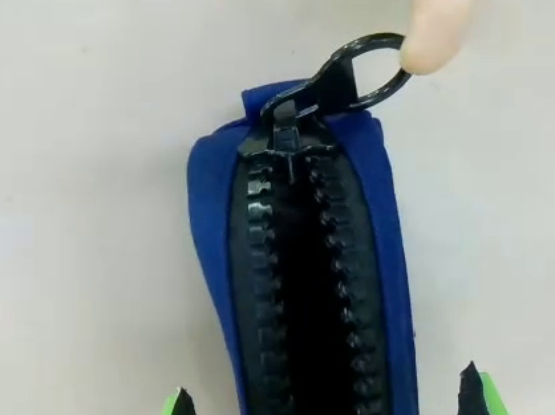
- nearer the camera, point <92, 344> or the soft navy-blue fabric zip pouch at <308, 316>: The soft navy-blue fabric zip pouch at <308, 316>
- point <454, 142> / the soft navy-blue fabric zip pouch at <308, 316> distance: 0.144 m
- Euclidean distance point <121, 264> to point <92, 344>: 0.052 m
